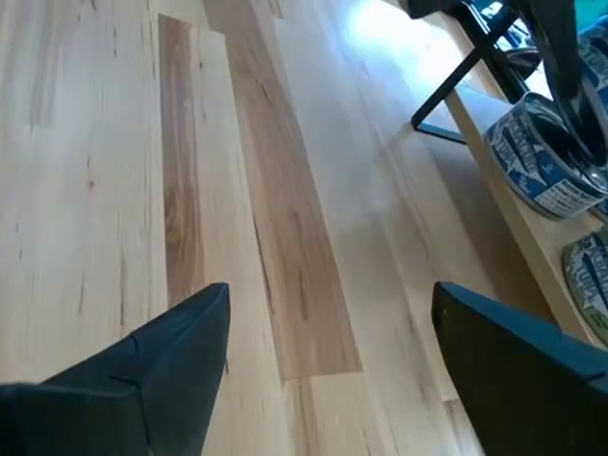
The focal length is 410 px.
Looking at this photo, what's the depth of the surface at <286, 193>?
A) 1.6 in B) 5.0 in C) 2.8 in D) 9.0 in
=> D
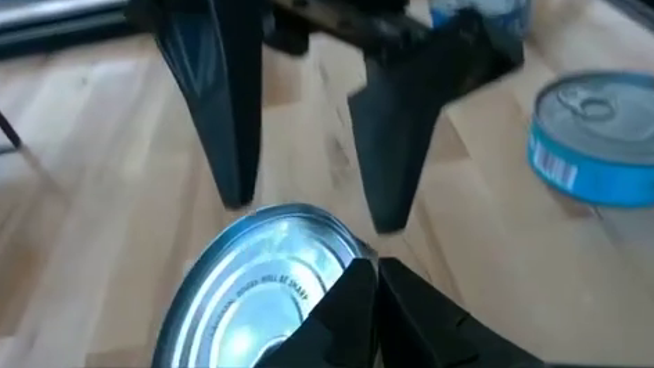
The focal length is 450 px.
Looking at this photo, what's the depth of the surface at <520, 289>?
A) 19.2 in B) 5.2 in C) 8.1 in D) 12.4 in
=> C
